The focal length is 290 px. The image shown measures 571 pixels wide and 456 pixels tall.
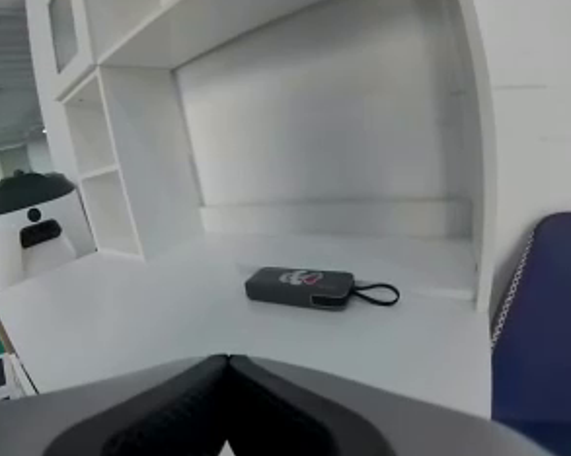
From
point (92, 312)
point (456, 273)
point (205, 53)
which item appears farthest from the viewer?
point (205, 53)

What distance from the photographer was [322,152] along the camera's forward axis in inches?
25.12

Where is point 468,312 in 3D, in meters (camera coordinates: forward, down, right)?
(0.349, 0.107, 0.234)

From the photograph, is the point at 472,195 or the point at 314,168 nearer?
the point at 472,195

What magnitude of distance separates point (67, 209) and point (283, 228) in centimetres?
92.6

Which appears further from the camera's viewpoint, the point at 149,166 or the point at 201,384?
the point at 149,166

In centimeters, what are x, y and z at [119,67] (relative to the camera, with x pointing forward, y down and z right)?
(60.0, -40.8, -40.3)

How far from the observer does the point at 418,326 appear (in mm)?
345

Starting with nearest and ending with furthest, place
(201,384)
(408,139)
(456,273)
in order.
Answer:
(201,384), (456,273), (408,139)

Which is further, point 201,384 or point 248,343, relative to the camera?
point 248,343

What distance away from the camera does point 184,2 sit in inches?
15.97

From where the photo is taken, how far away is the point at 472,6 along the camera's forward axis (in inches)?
9.50

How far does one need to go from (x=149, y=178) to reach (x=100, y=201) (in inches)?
10.73

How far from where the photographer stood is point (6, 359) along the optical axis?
0.185 meters

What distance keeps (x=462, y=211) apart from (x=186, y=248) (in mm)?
649

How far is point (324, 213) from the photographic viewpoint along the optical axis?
2.176ft

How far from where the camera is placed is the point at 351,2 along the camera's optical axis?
0.495 meters

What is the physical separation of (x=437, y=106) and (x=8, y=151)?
22.545ft

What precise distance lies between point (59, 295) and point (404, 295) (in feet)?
2.295

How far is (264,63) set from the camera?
2.060 ft

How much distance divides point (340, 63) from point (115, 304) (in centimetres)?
65.1

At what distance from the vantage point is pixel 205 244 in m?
0.764

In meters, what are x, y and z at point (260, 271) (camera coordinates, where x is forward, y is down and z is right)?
(0.488, 0.074, -0.041)
